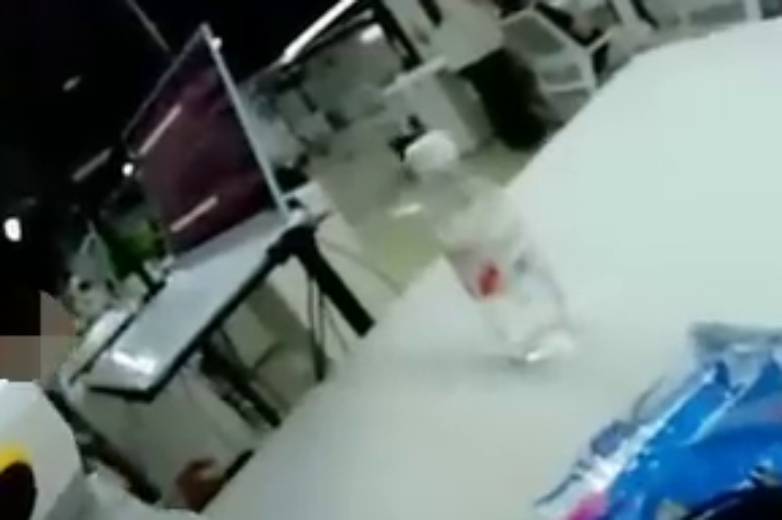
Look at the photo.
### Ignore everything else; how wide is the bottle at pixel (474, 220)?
Probably around 5 centimeters.

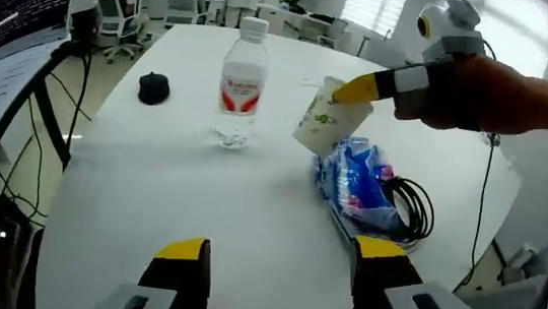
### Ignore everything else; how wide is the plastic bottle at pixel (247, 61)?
Probably around 5 centimeters.

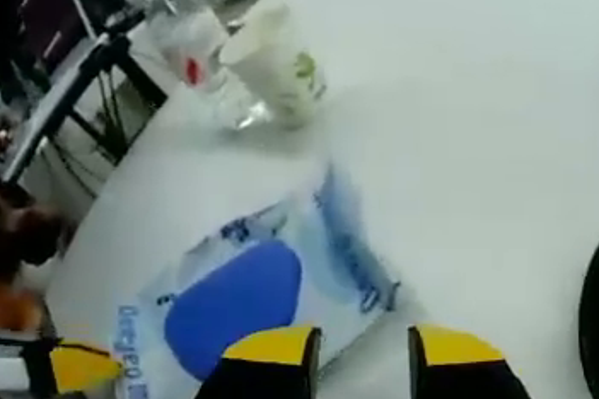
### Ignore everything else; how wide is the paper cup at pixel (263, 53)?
Probably around 5 centimeters.

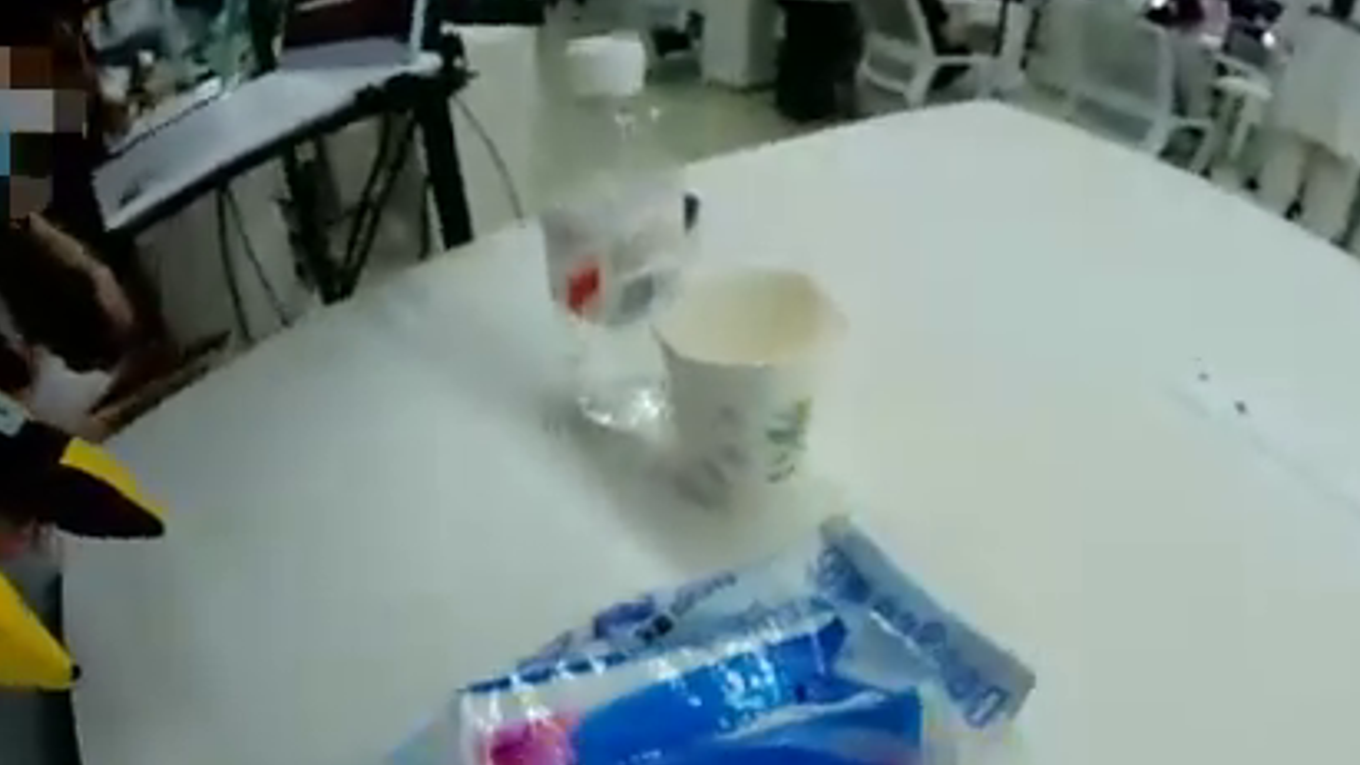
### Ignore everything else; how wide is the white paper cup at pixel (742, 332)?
Probably around 6 centimeters.

